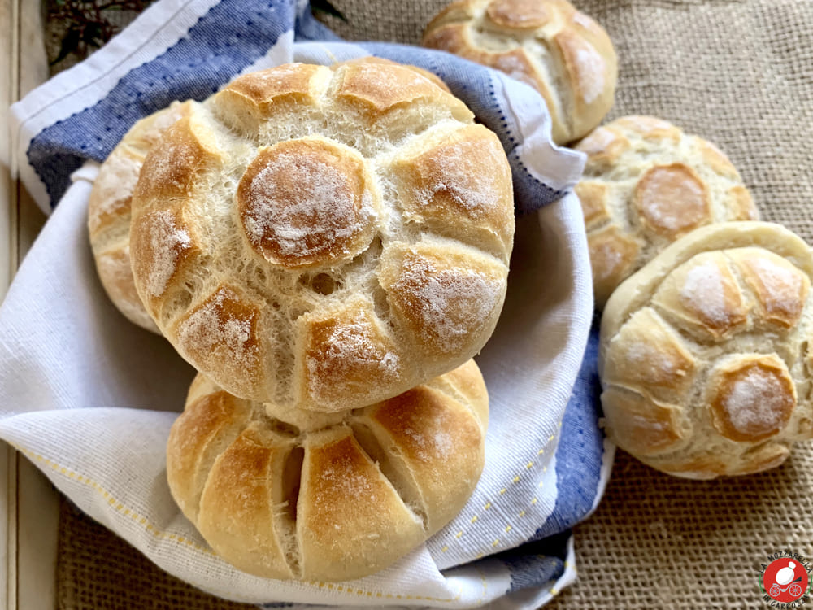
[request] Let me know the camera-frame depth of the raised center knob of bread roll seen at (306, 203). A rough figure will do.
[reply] 27 cm.
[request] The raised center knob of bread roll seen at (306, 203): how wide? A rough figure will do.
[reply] 4 cm.
